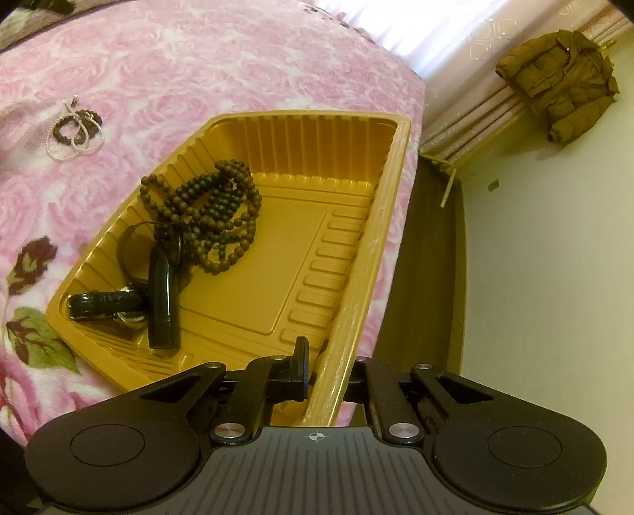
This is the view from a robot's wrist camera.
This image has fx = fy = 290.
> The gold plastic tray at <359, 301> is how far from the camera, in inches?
5 inches.
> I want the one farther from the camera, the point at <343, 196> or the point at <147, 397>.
The point at <343, 196>.
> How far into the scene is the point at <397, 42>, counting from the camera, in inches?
50 inches.
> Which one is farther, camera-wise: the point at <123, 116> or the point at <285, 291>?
The point at <123, 116>.
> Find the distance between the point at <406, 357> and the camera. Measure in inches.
45 inches.
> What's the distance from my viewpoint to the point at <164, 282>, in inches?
7 inches.
